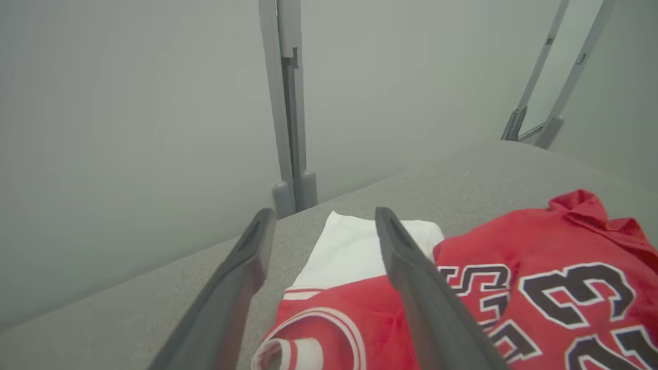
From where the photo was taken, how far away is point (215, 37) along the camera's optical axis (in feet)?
1.19

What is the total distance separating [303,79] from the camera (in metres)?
0.48

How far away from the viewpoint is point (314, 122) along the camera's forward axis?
1.800 ft

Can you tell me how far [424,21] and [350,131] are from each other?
11.30 inches

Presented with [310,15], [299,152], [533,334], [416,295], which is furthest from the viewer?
[299,152]

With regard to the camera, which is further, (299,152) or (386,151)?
(386,151)

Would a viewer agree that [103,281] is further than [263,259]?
Yes

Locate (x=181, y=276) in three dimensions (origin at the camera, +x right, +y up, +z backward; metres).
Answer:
(-0.138, -0.074, -0.234)

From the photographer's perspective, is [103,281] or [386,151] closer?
[103,281]

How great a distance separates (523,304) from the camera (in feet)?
0.51

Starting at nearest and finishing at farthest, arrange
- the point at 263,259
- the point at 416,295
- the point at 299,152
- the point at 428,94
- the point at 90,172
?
1. the point at 416,295
2. the point at 263,259
3. the point at 90,172
4. the point at 299,152
5. the point at 428,94

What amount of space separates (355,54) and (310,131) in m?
0.18

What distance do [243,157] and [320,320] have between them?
0.40m

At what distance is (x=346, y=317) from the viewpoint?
156mm

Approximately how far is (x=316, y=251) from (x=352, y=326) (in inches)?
3.93

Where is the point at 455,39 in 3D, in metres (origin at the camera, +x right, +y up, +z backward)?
(0.316, 0.396, -0.620)

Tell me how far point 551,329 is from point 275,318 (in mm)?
177

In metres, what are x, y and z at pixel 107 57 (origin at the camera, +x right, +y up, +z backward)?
(-0.283, 0.179, -0.308)

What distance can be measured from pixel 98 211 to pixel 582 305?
58.0 cm

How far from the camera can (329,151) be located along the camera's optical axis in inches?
24.15

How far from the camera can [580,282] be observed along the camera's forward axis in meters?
0.16

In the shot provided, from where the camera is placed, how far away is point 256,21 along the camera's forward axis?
38.4 centimetres

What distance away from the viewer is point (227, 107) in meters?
0.42
